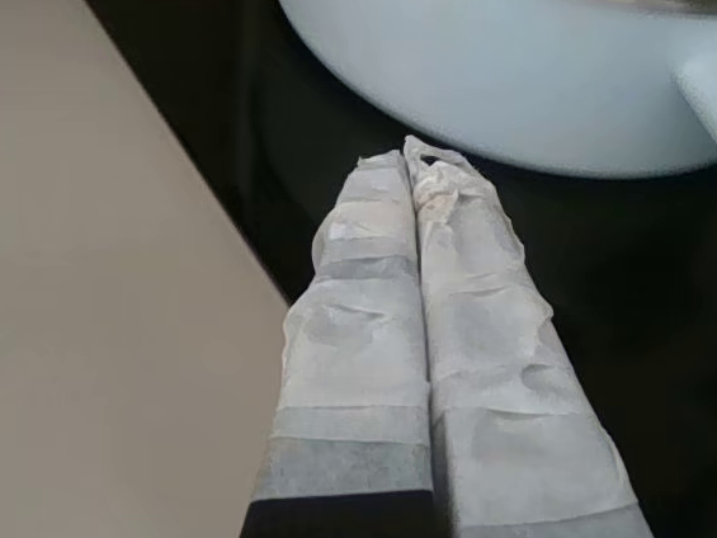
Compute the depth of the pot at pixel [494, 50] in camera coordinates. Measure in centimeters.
36.2 cm.
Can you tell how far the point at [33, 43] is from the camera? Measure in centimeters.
41.6 cm.
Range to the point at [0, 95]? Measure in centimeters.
39.0 cm.
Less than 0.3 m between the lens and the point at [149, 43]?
No.
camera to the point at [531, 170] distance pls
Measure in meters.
0.408 m.
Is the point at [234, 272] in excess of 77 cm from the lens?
No.
